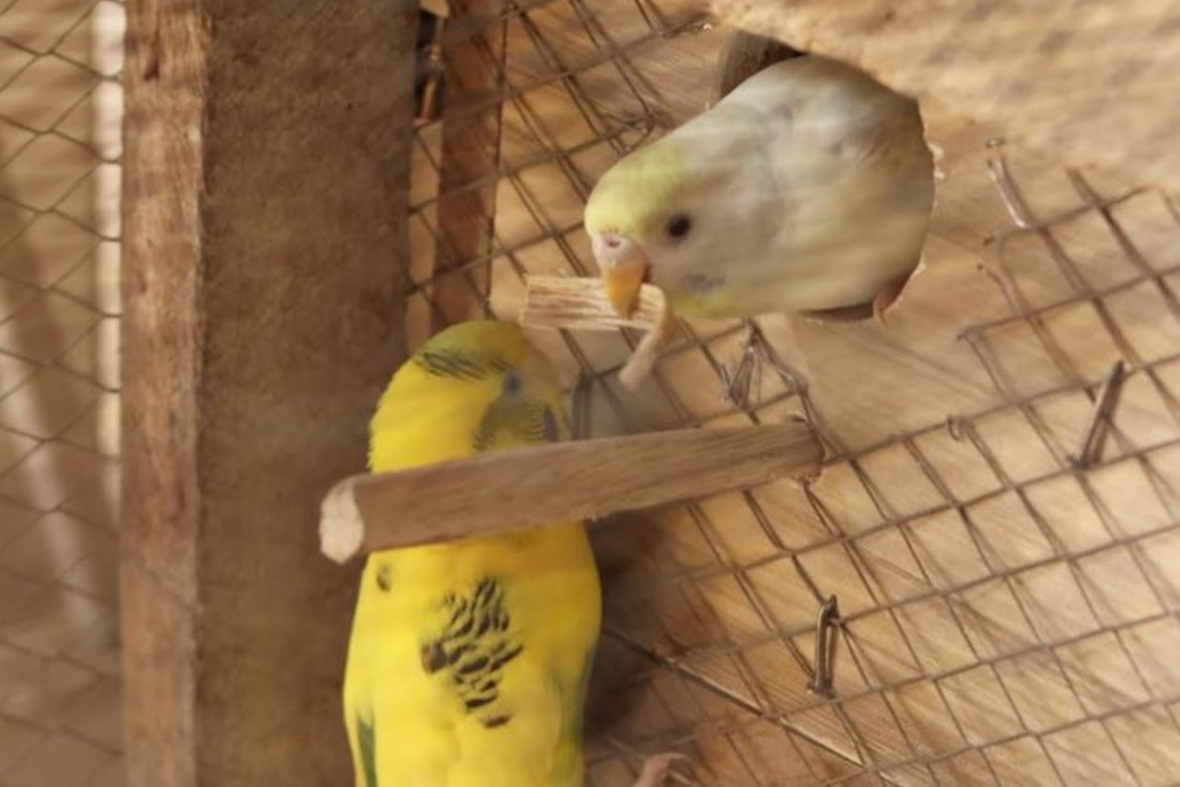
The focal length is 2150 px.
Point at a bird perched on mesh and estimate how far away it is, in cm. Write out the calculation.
Pixel: (772, 199)
Endpoints: (594, 248), (931, 157)
Span in pixels = √((931 - 594)² + (248 - 157)²) = 349 px
Actual span ≈ 6.8 cm
Depth = focal length × actual span / span in pixels = 2150 × 6.8 / 349 = 41.9 cm
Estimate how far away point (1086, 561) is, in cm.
44.9
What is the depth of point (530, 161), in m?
0.540
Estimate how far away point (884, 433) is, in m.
0.480
